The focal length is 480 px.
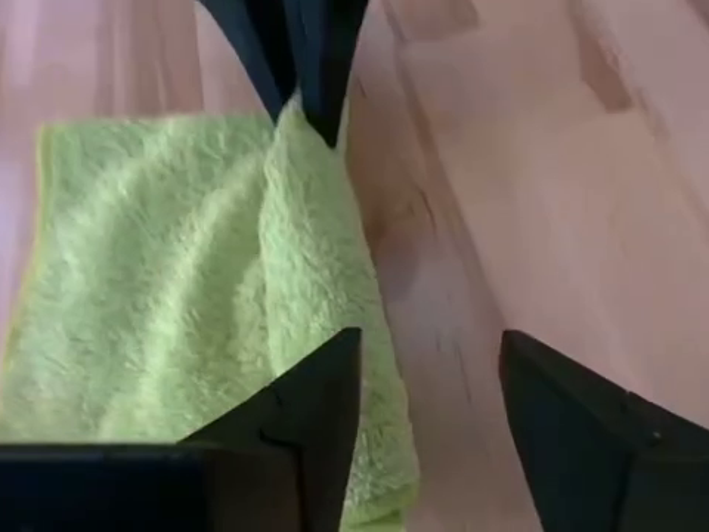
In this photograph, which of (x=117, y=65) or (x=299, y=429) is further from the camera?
(x=117, y=65)

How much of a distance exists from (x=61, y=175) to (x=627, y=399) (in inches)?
8.97

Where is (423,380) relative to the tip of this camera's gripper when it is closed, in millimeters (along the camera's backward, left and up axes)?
(-45, -2, -17)

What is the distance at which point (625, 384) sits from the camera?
0.463 ft

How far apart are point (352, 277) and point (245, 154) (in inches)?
3.48

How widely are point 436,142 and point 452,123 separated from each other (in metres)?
0.01

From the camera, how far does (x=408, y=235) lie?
0.568 feet

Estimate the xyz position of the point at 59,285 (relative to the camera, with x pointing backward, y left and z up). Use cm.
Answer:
(-19.1, 11.2, -0.8)

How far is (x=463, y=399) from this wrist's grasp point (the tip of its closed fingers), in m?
0.05

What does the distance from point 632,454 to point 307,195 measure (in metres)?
0.11

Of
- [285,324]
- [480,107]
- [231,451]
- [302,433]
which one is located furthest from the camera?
[480,107]

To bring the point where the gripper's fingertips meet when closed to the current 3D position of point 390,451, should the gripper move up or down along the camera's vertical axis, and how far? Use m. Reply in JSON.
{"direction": "down", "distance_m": 0.027}

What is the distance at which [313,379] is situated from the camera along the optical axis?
0.08 metres

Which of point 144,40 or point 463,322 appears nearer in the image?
point 463,322

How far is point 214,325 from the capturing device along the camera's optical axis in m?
0.17

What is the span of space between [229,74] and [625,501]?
21.8 cm

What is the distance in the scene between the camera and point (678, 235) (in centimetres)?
15.5

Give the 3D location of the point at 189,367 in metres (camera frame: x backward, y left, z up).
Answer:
(-0.166, 0.055, -0.034)

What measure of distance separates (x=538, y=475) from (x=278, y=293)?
8.8cm

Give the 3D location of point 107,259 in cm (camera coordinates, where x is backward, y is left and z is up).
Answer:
(-19.2, 9.5, 0.2)

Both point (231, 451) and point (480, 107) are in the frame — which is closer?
point (231, 451)

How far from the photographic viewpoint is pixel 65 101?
0.23m

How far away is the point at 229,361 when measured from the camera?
6.55 inches

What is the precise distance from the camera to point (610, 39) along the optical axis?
0.19 m

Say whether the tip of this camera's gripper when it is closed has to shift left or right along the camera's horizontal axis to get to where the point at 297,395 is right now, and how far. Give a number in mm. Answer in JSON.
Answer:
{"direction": "left", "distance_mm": 28}

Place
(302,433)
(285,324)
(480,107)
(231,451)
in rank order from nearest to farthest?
(231,451) → (302,433) → (285,324) → (480,107)

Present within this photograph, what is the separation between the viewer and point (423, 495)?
0.14 meters
